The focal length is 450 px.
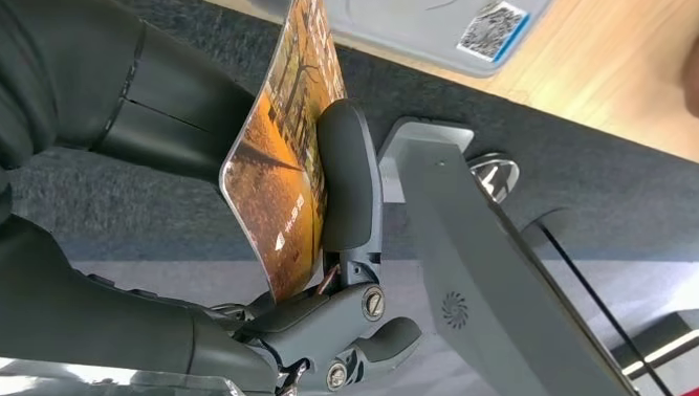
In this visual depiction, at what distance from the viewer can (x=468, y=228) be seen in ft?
3.888

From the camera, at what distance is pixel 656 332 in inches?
182.91

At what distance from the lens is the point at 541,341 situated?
0.969m

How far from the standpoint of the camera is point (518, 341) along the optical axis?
959 millimetres

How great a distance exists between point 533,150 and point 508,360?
3.149 feet

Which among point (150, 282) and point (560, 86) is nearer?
point (560, 86)

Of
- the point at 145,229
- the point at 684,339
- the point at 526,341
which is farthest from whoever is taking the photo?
the point at 684,339

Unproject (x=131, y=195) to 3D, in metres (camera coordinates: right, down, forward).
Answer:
(-0.593, -0.007, 1.198)

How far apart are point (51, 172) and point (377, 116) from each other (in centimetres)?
85.1

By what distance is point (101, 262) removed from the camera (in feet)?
4.327

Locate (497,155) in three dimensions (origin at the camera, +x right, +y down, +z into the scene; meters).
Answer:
(0.500, -0.143, 1.573)

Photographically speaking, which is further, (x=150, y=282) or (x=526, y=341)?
(x=150, y=282)

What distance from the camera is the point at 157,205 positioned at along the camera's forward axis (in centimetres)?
125.8

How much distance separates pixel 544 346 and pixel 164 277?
1148 millimetres

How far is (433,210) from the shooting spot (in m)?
1.210

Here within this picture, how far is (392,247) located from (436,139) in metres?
0.543

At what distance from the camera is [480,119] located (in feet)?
4.797

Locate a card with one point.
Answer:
(286, 143)
